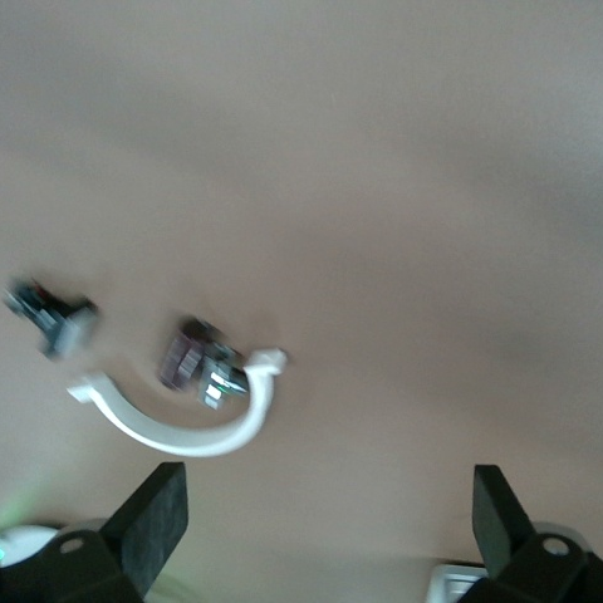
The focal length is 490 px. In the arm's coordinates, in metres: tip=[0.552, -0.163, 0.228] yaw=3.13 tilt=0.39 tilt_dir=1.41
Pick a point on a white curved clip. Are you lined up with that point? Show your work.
White curved clip: pixel (265, 363)
Where the gripper would land: (364, 249)
Gap right in the picture ~ -0.083 m
Gap up in the picture ~ -0.098 m
Picture right, in the arm's axes = (cos(yaw), sin(yaw)) = (cos(3.13), sin(3.13)) = (-1.000, 0.012)
Picture up, in the arm's axes = (-sin(yaw), cos(yaw)) = (-0.012, -1.000)
Move = gap right * picture right + gap up * picture up = -0.083 * (-1.000, 0.012) + (-0.098) * (-0.012, -1.000) = (0.084, 0.097) m
New position = tip + move = (0.552, -0.163) + (0.084, 0.097) = (0.636, -0.066) m
Distance to move = sqrt(0.084**2 + 0.097**2) = 0.128 m
Lined up (within 0.02 m)? 0.128 >= 0.02, so no
